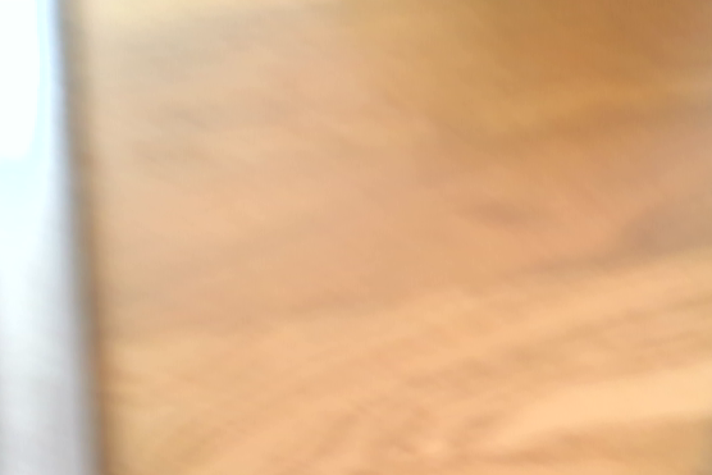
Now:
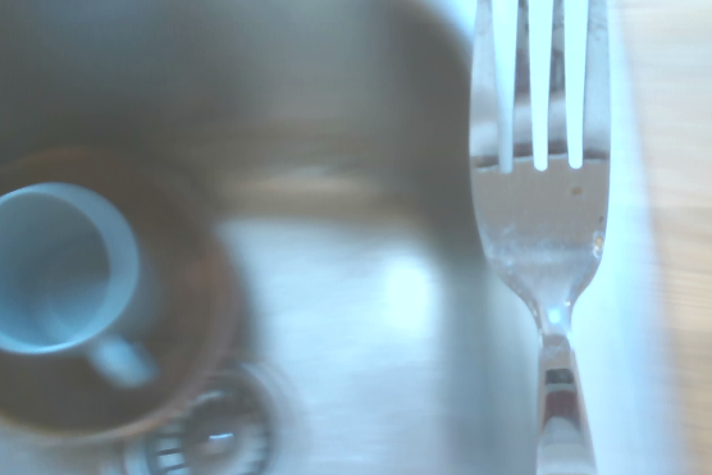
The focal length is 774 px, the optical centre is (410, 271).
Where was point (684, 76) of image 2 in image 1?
out of view
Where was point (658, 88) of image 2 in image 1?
out of view
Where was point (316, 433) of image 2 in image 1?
out of view
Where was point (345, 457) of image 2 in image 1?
out of view
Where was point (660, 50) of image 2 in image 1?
out of view
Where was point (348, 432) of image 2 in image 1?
out of view
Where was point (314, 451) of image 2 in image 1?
out of view
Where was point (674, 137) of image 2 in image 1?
out of view
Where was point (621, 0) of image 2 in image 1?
out of view
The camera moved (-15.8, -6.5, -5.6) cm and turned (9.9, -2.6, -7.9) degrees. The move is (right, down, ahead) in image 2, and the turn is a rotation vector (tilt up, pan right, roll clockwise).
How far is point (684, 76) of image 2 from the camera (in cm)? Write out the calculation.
Match in image 1: out of view, so can't triangulate
Depth ≈ 44.9 cm
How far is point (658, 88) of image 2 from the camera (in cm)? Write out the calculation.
Match in image 1: out of view, so can't triangulate
Depth ≈ 44.8 cm
